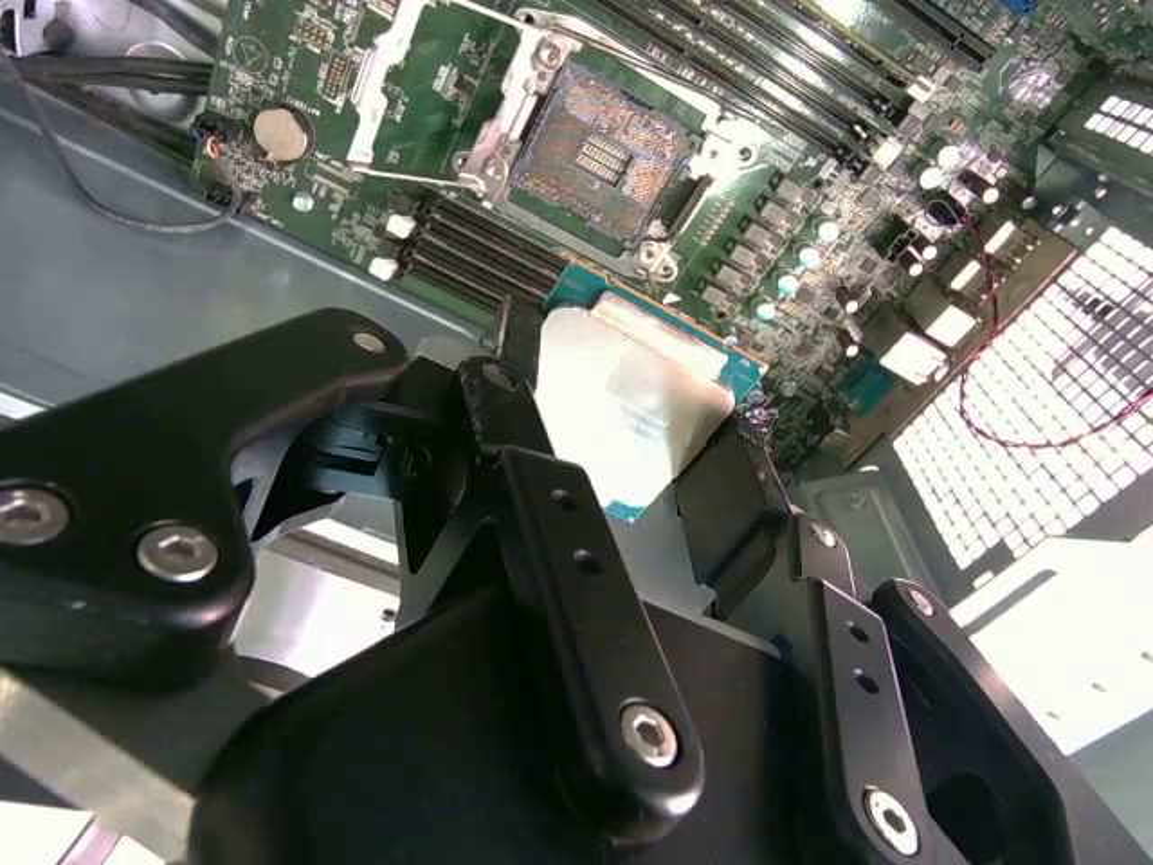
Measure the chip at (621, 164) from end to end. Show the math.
Real size ~ 5.6 cm
Edges: (538, 121), (667, 188)
Apparent size = sqrt((667 - 538)**2 + (188 - 121)**2) = 145 px
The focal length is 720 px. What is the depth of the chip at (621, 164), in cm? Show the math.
Depth = focal length * real size / apparent size = 720 * 5.6 / 145 = 27.8 cm
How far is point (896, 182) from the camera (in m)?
0.279
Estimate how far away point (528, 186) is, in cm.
28.2
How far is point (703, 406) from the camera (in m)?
0.156
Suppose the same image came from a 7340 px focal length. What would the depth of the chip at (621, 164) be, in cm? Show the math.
Depth = focal length * real size / apparent size = 7340 * 5.6 / 145 = 283.5 cm
